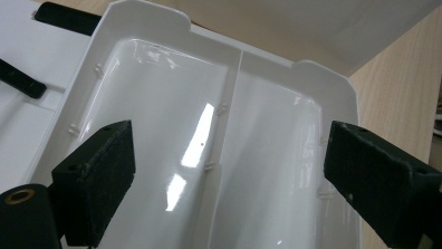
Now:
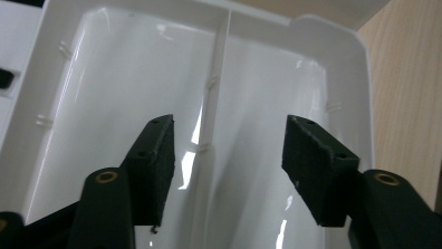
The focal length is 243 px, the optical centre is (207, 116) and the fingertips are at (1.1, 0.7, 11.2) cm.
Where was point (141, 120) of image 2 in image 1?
[157, 137]
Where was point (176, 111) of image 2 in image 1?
[188, 132]
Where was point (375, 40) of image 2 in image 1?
[365, 86]
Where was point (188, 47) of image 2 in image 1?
[202, 77]
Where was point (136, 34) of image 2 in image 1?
[160, 62]
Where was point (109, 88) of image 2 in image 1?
[132, 107]
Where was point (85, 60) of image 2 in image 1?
[113, 81]
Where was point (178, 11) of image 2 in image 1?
[197, 47]
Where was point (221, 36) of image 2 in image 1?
[232, 71]
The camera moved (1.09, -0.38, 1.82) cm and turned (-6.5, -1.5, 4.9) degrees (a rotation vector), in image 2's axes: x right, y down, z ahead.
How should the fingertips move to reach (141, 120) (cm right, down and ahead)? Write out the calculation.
Same point in image 1: (157, 137)
Lens distortion: small
Corrected for the turn = (157, 137) rotated by (6.5, 1.5, -4.9) degrees = (165, 113)
Disparity in x = 165 − 141 = 24 px
Pixels from centre = 165 − 207 = -42 px
Depth = (focal length × move right − pixels from centre × move ahead) / disparity = (243 × 1.09 − (-42) × 1.82) / 24 = (264.87 − (-76.44)) / 24 = 341.31 / 24 = 14.2 cm
Right of the camera = (x − centre x) × depth / focal length = (141 − 207) × 14.2 / 243 = -3.9 cm
Down from the camera = (y − centre y) × depth / focal length = (120 − 116) × 14.2 / 243 = 0.2 cm
From the fingertips = (right, down, depth) − fingertips = (-3.9, 0.2, 14.2) − (1.1, 0.7, 11.2) = (-5.0, -0.5, 3.0) cm
If I closed now, would that point be between the fingertips? no
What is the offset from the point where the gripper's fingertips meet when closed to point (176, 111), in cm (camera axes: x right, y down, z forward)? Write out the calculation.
Same point in image 1: (188, 132)
Lens distortion: small
Corrected for the turn = (188, 132) rotated by (6.5, 1.5, -4.9) degrees = (195, 106)
Disparity in x = 195 − 176 = 19 px
Pixels from centre = 195 − 207 = -12 px
Depth = (focal length × move right − pixels from centre × move ahead) / disparity = (243 × 1.09 − (-12) × 1.82) / 19 = (264.87 − (-21.84)) / 19 = 286.71 / 19 = 15.1 cm
Right of the camera = (x − centre x) × depth / focal length = (176 − 207) × 15.1 / 243 = -1.9 cm
Down from the camera = (y − centre y) × depth / focal length = (111 − 116) × 15.1 / 243 = -0.3 cm
From the fingertips = (right, down, depth) − fingertips = (-1.9, -0.3, 15.1) − (1.1, 0.7, 11.2) = (-3.0, -1.0, 3.9) cm
If I closed now, would that point be between the fingertips? no
